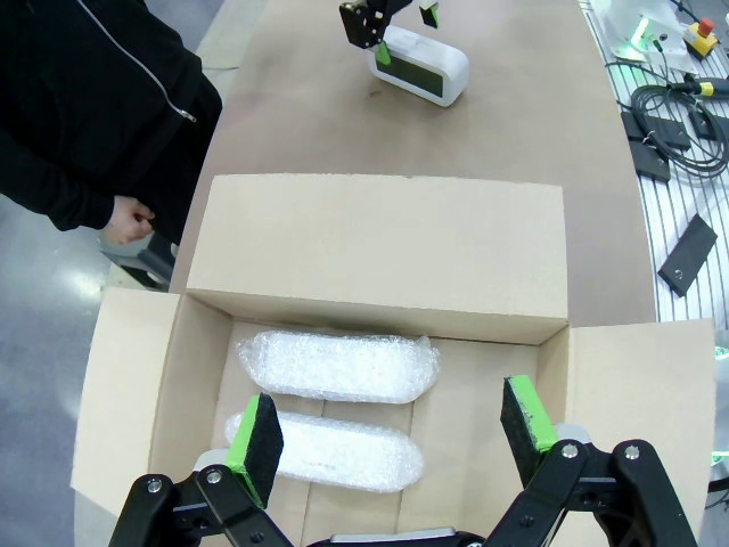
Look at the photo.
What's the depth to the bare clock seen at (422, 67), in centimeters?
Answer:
47.3 cm
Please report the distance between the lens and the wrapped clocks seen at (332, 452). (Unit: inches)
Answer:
13.0 in
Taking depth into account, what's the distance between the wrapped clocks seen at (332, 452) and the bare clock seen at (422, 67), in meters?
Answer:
0.450 m
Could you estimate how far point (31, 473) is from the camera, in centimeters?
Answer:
138.6 cm
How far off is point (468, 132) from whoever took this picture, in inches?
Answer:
19.6 in
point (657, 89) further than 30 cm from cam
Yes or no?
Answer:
Yes
